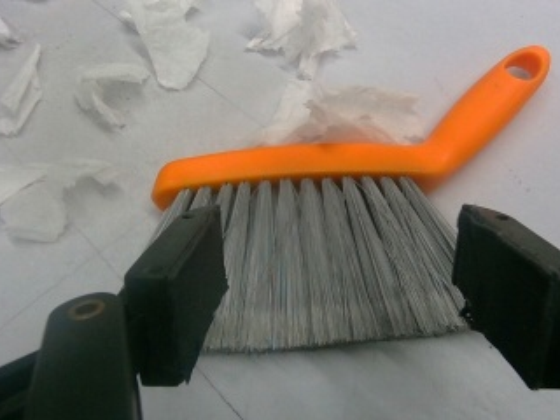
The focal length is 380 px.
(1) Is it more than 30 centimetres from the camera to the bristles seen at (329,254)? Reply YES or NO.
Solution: NO
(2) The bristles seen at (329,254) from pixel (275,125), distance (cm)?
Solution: 7.5 centimetres
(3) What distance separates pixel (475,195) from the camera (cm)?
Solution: 16.1 centimetres
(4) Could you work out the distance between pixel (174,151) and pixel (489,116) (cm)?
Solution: 14.5 centimetres
